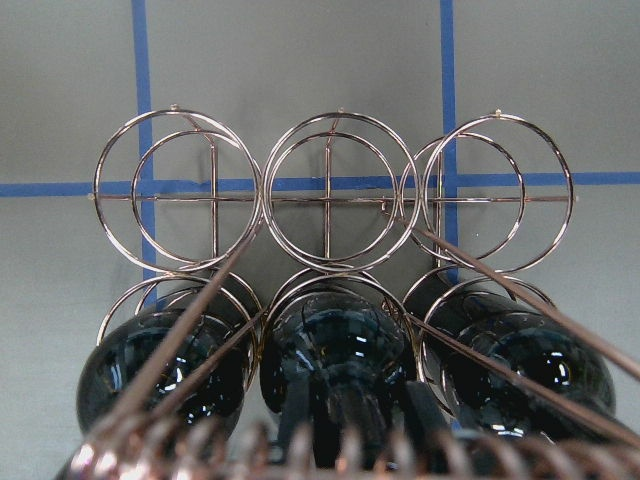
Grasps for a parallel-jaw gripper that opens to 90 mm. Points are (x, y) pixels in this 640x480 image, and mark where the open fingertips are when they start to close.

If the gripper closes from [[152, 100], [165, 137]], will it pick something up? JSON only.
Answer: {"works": true}

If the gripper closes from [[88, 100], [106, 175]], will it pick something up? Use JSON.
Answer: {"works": false, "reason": "finger_hits_object"}

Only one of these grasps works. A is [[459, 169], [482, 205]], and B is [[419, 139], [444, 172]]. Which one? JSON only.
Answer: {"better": "B", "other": "misses"}

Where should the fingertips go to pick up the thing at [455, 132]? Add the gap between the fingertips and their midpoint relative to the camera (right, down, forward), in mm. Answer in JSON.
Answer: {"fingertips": [[457, 111], [470, 147]], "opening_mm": 27, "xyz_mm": [98, -77, 330]}

